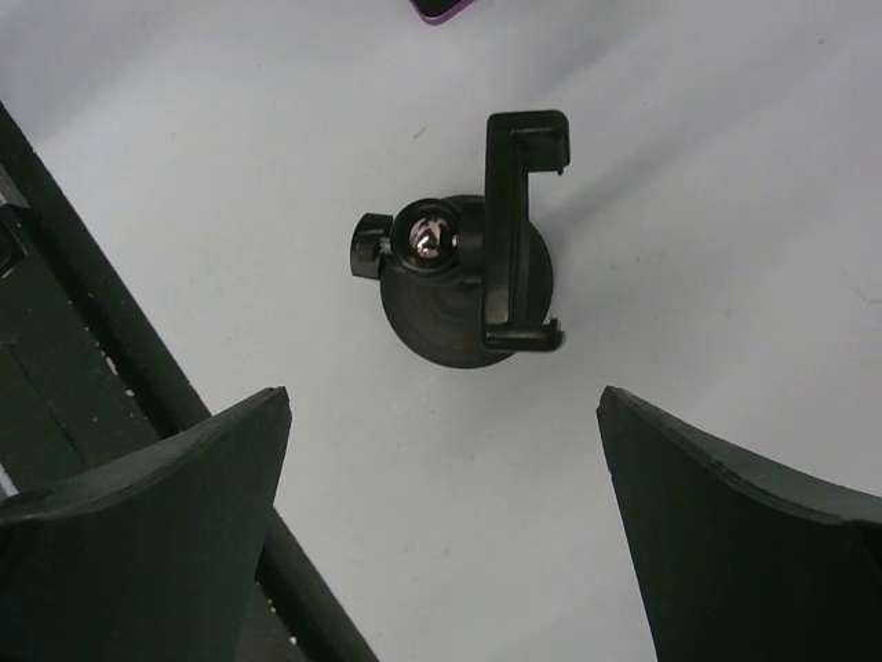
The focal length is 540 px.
What is the remaining forward travel for the fingers to reach the empty clamp located at (517, 235)? No need to be exact. Spell it out. -> Fifty-three millimetres
From the tips of the fingers, how far is it to the black rail located at (83, 317)? No need to be exact. Spell it out. -> Three hundred sixty-three millimetres
With a tolerance of 10 millimetres, is the gripper pointed at the empty clamp located at (517, 235)? -> No
